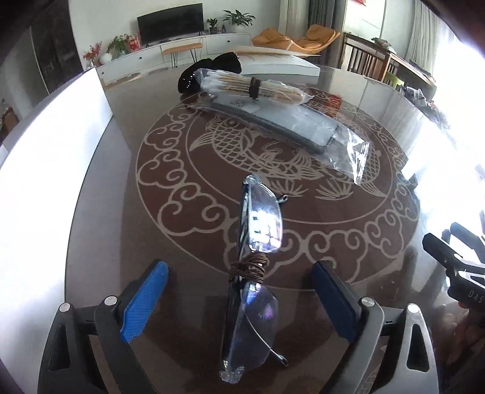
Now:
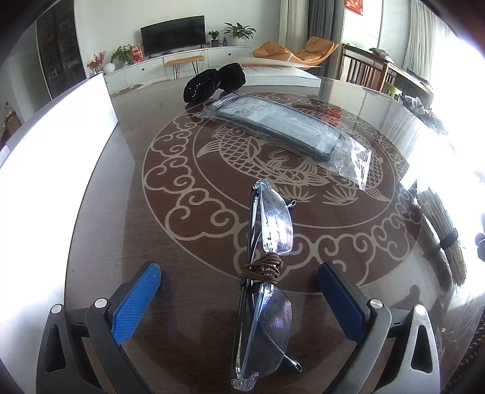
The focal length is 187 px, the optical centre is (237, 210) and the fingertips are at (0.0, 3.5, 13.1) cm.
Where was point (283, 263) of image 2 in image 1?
[270, 261]
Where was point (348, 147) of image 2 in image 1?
[345, 139]
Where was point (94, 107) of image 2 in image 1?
[89, 101]
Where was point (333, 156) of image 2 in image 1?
[328, 149]
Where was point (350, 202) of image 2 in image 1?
[344, 197]
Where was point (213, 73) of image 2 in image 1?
[208, 63]
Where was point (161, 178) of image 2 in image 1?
[154, 173]
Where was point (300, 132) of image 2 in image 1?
[295, 123]
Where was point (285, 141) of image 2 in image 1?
[280, 133]
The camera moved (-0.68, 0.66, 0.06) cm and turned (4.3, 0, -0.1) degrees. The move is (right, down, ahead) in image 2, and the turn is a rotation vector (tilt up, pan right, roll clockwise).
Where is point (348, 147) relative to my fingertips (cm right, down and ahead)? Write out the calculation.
Same point in image 1: (345, 139)
Lens distortion: too large to triangulate
Estimated depth ≈ 17.9 cm
Right of the camera ≈ 12.7 cm
Down from the camera ≈ -7.2 cm
Offset = (right, down, depth) − fingertips = (12.7, -7.2, 17.9) − (0.0, 3.5, 13.1) = (12.7, -10.7, 4.8) cm
Would the fingertips close on that exact spot? no
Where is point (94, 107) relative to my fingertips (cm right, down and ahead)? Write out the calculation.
Same point in image 1: (89, 101)
Lens distortion: too large to triangulate
Estimated depth ≈ 16.5 cm
Right of the camera ≈ -19.2 cm
Down from the camera ≈ -13.8 cm
Offset = (right, down, depth) − fingertips = (-19.2, -13.8, 16.5) − (0.0, 3.5, 13.1) = (-19.2, -17.3, 3.4) cm
Would the fingertips close on that exact spot? no
